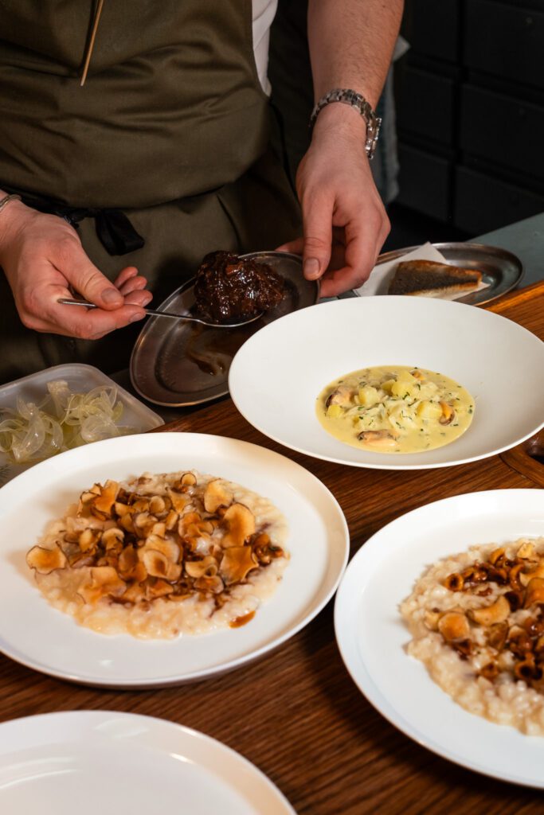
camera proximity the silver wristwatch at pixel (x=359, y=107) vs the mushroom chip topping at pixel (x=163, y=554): the mushroom chip topping
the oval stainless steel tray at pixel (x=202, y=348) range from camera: 1090 mm
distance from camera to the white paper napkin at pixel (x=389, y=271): 1252 mm
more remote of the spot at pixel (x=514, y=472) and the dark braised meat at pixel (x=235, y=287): the dark braised meat at pixel (x=235, y=287)
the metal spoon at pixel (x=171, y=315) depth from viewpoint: 1078 mm
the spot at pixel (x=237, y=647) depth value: 786 mm
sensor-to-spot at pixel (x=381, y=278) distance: 1245 mm
